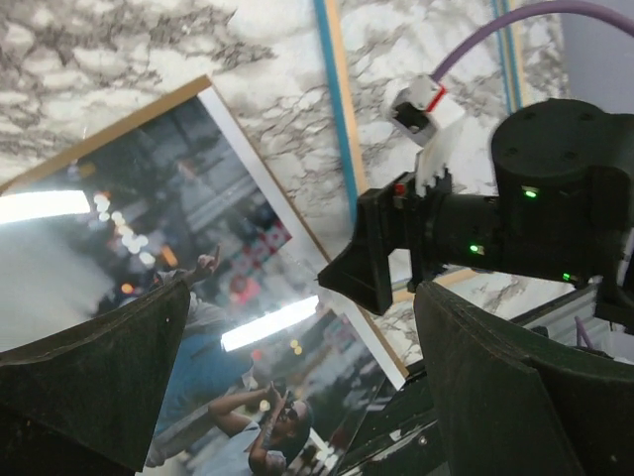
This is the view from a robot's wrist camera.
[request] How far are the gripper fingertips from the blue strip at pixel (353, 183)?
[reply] Approx. 12 in
